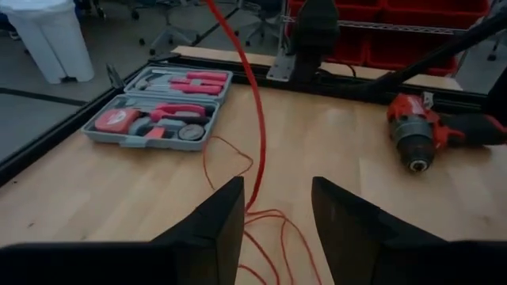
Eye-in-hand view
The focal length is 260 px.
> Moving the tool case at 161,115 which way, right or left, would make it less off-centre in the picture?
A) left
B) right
B)
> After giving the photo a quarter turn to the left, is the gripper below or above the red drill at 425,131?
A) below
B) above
A)
